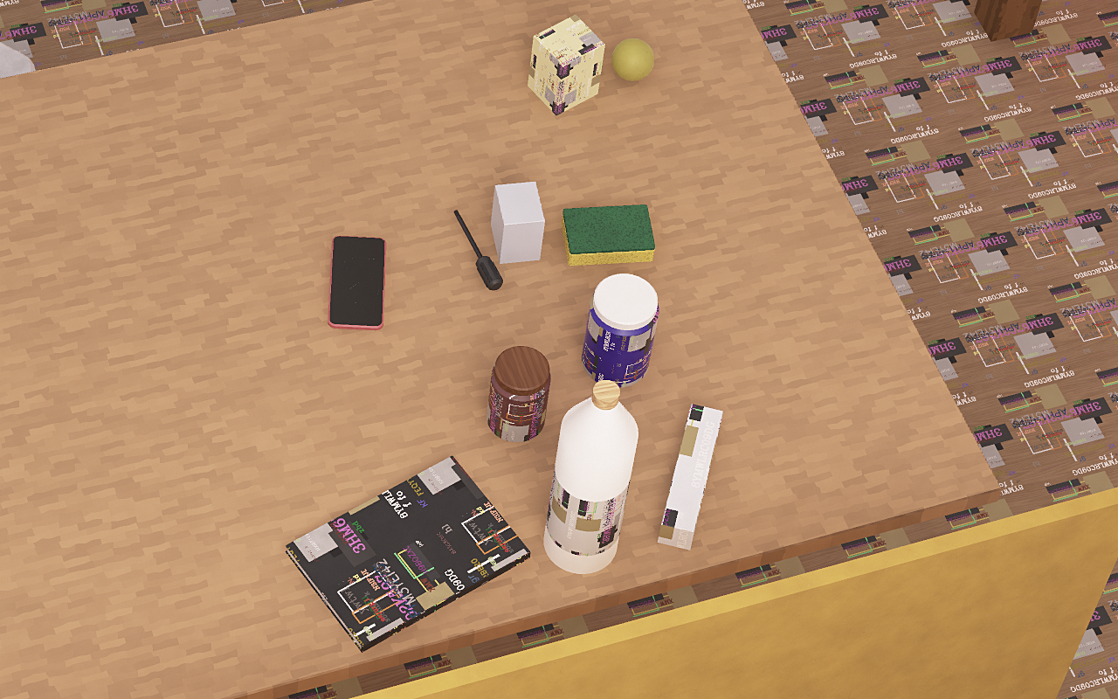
the sponge at (608, 235) depth estimate: 3.84 meters
farther item, the point at (9, 48) vs the point at (568, 507): The point at (9, 48)
the ball at (632, 59) camera range: 3.99 meters
sensor-to-box at (566, 65) distance: 3.91 meters
distance camera to the point at (499, 547): 3.57 meters
real distance the box at (566, 65) to the sponge at (608, 235): 0.24 meters
